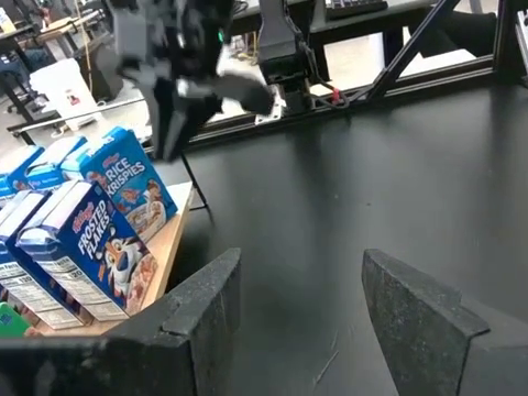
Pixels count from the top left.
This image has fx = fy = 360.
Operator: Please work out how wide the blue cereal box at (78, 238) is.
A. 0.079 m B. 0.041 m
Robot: A
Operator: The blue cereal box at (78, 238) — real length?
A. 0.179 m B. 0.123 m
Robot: B
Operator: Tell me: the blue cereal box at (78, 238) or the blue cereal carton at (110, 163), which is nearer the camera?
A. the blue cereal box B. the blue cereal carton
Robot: A
